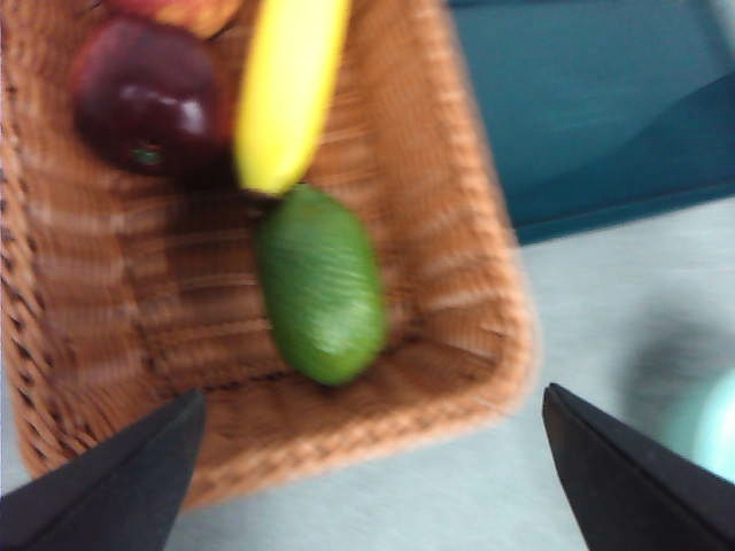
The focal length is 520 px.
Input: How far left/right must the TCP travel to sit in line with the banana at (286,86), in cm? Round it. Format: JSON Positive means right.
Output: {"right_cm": -4}
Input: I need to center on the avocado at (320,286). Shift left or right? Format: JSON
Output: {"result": "left"}
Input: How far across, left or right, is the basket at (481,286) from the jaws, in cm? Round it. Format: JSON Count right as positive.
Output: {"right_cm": 5}
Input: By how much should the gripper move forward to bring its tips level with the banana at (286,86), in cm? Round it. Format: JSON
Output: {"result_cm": 14}
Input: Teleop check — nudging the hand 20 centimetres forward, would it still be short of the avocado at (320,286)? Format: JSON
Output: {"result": false}
